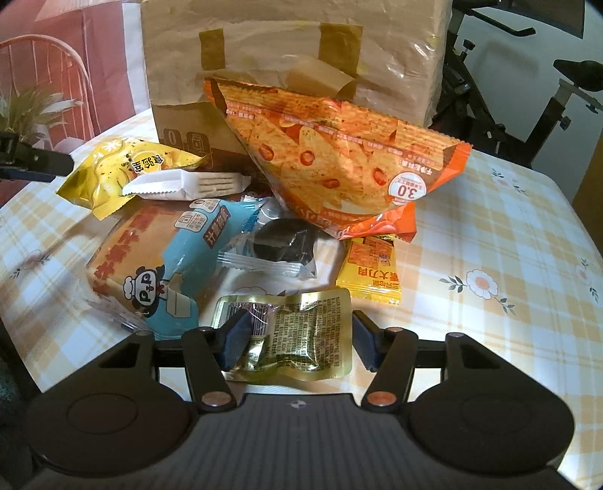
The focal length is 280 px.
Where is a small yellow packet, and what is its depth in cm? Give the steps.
Position in the image: (371, 271)
Edges: (342, 264), (397, 273)
Size in the image = √((397 − 342)² + (273 − 264)²) = 56 px
Actual size ≈ 3.8 cm
Distance = focal length × actual size ÷ size in the image = 280 × 3.8 ÷ 56 = 19.0 cm
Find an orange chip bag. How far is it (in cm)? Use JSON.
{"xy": [339, 158], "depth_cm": 12.6}
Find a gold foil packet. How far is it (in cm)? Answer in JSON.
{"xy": [297, 335], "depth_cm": 12.4}
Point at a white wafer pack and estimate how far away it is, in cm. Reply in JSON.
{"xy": [188, 184], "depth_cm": 17.0}
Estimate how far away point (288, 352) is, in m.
0.12
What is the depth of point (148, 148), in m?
0.20
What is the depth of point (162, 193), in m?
0.17
